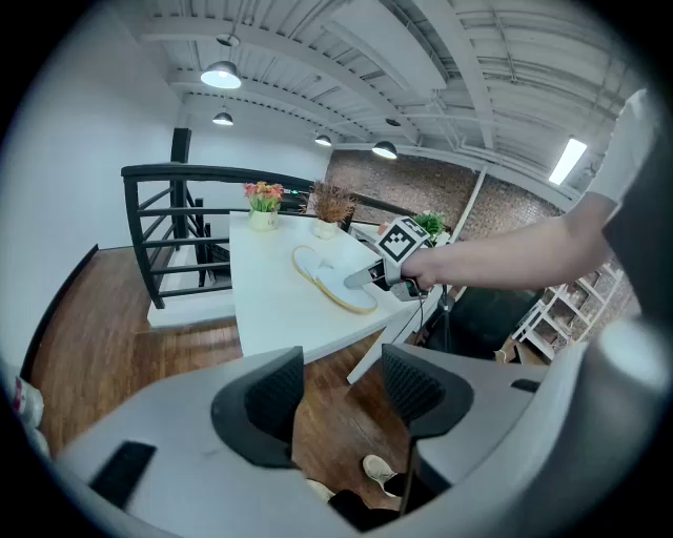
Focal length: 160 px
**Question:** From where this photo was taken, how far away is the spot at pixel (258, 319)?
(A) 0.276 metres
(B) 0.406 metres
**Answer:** (A)

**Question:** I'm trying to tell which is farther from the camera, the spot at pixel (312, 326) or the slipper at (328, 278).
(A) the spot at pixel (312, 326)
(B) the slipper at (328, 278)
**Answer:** (B)

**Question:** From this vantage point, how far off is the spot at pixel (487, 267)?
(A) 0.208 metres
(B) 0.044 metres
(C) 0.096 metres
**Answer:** (A)

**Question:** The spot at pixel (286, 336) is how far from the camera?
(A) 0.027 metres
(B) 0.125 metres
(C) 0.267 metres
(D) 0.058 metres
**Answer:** (C)

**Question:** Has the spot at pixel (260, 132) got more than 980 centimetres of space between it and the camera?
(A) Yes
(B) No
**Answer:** (B)

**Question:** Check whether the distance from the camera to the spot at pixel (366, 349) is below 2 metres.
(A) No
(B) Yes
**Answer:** (B)

